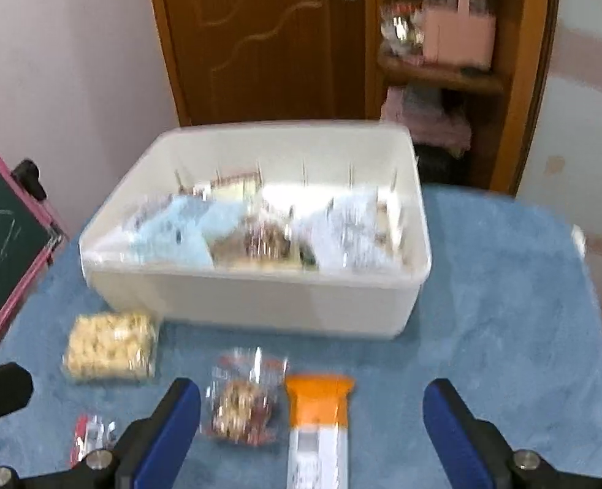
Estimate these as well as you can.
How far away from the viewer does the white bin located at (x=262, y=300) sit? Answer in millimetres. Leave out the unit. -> 292
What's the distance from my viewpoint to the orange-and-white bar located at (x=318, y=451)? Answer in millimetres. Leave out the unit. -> 226
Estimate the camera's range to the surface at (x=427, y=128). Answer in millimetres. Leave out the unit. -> 1042
